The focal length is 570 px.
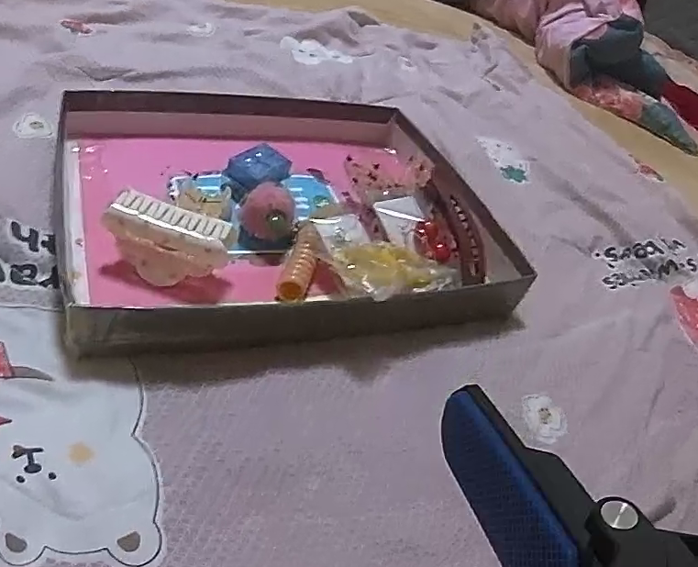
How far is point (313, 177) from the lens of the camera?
0.445 metres

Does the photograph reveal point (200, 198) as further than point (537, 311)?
No

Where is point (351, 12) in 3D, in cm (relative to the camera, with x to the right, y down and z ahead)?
(1.8, -37.3, 72.7)

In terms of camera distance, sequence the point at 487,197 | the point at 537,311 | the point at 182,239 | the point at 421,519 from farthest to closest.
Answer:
the point at 487,197 > the point at 537,311 > the point at 182,239 > the point at 421,519

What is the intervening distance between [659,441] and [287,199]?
0.308 meters

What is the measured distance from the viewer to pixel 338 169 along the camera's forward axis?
0.472 meters

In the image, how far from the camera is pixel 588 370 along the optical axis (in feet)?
1.232

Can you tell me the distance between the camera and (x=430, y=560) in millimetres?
242

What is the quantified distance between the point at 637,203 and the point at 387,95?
0.318 meters

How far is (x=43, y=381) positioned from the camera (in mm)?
242

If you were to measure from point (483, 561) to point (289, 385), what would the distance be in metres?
0.137

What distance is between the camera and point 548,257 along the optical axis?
46.5 centimetres

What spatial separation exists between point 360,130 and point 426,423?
0.299 meters

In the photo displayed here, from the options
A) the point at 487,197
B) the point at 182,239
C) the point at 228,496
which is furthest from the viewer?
the point at 487,197

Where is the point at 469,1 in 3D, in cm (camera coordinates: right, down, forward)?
(30.9, -63.2, 117.6)

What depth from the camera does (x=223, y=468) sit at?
24.4cm

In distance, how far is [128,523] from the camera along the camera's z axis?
0.206m

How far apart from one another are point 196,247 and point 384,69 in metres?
0.449

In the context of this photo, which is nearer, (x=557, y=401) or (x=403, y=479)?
(x=403, y=479)

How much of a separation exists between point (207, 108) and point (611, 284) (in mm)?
382

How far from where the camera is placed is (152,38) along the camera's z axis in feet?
1.764

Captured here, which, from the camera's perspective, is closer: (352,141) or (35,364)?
(35,364)

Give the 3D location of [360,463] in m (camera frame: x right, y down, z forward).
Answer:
(0.009, 0.088, 0.271)
